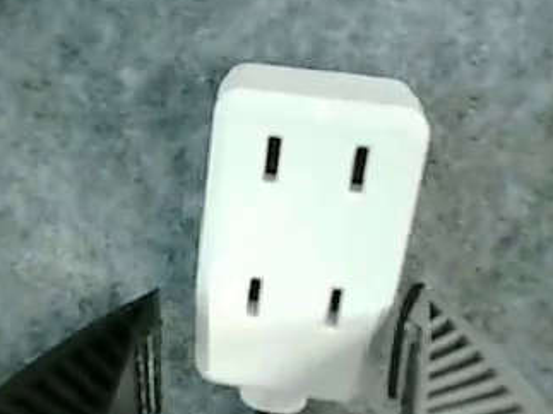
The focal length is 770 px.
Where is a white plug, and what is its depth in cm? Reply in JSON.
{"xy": [317, 154], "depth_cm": 10.6}
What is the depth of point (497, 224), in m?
0.127
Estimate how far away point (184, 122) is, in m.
0.128
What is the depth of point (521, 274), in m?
0.129
